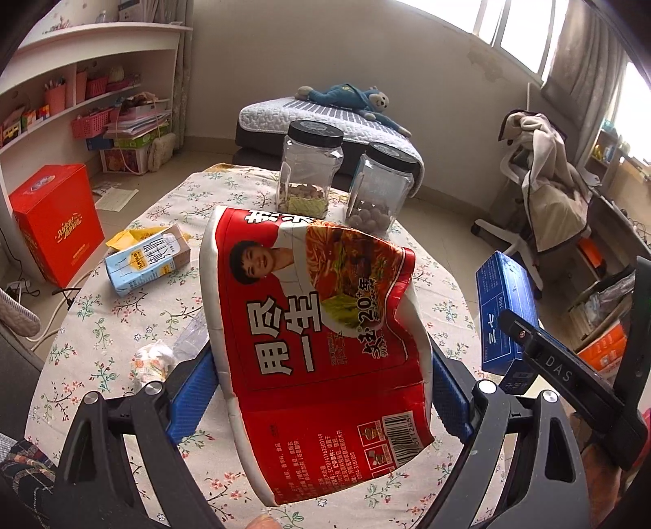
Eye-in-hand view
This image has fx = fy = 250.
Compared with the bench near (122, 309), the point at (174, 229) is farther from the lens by 2.3 inches.
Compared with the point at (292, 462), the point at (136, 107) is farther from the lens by 24.1 inches.
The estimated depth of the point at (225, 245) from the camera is 3.5 inches.
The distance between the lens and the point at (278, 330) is 3.6 inches.
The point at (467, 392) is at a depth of 2.7 inches.
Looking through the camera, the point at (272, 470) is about 3.0 inches away.
